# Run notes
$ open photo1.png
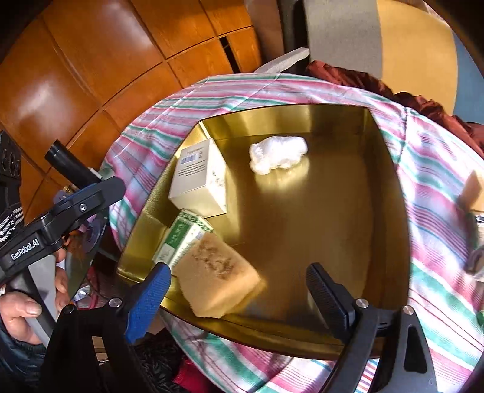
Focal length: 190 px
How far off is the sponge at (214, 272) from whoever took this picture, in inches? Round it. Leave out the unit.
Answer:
6
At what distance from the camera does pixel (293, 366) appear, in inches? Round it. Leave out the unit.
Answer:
5
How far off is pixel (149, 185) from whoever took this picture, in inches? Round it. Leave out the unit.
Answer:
13
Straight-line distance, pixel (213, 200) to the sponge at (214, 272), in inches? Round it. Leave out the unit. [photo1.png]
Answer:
3
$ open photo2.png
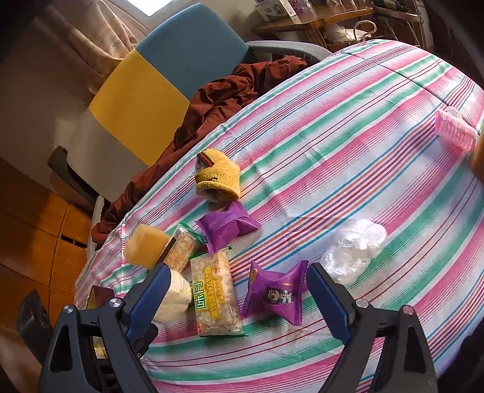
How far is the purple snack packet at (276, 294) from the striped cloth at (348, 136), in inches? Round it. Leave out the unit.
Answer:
8
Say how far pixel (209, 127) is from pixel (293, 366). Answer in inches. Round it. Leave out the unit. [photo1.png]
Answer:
14
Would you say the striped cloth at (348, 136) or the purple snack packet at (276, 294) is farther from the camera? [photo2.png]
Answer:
striped cloth
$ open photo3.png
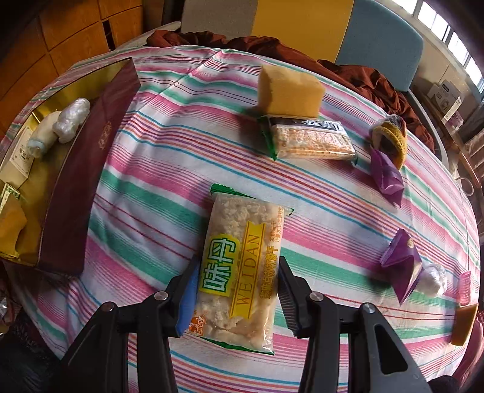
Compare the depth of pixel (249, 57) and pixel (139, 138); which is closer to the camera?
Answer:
pixel (139, 138)
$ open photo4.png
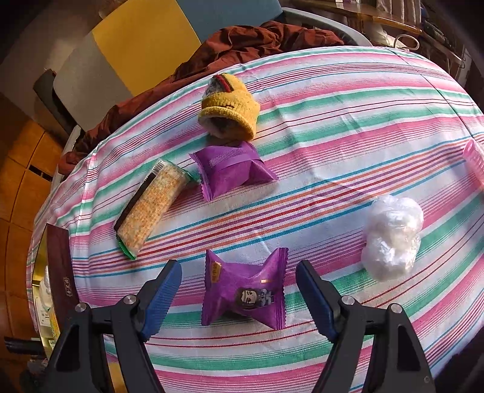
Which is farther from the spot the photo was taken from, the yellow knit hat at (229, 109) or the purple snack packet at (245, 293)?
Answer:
yellow knit hat
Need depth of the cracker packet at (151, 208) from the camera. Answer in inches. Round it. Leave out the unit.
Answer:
7
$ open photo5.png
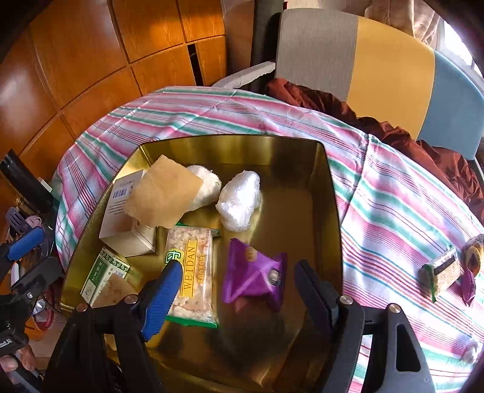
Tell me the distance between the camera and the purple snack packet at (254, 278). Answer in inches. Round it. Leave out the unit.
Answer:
6
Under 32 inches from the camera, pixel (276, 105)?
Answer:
yes
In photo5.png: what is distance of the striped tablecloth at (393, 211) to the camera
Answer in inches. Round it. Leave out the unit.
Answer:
8
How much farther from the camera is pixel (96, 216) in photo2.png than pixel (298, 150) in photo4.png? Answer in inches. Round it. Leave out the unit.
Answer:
26
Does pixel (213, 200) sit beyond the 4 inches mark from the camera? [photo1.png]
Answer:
yes
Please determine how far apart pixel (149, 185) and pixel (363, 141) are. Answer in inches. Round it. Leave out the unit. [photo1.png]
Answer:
15
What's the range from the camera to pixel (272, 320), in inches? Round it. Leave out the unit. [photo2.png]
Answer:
6
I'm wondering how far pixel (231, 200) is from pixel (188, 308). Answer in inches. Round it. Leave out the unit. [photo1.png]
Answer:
6
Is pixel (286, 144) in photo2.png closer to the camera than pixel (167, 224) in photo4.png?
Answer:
no
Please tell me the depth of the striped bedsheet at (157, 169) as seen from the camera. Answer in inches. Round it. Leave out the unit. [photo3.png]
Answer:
6
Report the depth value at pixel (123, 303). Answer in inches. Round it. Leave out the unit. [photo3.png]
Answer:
4
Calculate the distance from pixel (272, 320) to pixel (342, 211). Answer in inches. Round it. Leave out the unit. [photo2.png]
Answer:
5
